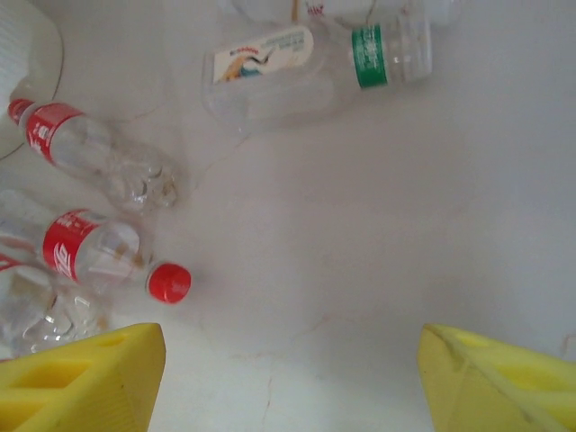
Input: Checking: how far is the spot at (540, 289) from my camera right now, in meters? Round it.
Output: 0.21 meters
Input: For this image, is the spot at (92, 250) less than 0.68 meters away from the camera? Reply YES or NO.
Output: YES
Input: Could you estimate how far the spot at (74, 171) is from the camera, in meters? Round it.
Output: 0.34 meters
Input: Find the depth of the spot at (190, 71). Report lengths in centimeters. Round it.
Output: 35 centimeters
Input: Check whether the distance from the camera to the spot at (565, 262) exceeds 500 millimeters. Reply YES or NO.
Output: NO
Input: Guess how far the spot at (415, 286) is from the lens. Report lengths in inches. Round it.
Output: 9 inches
